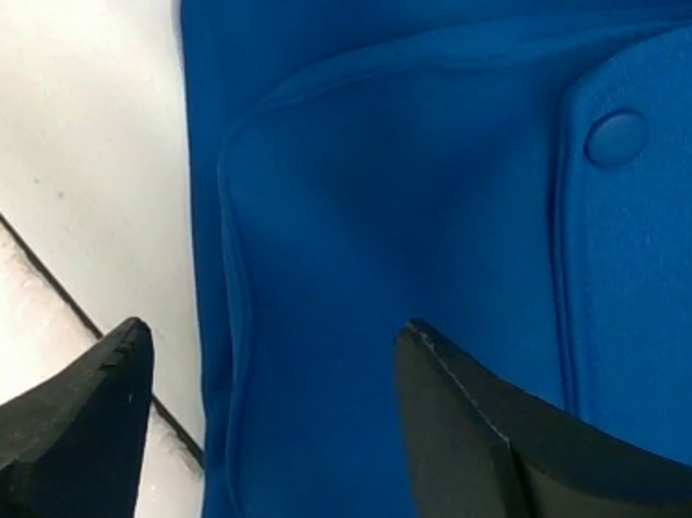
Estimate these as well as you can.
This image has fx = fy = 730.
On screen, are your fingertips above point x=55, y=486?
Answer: Yes.
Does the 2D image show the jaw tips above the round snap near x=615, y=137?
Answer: No.
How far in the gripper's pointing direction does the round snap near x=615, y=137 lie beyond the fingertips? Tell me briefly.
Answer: The axial distance from the jaws to the round snap near x=615, y=137 is 0.051 metres.
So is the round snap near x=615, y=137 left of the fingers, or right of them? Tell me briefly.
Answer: Aligning the TCP with the round snap near x=615, y=137 requires a shift to the right.
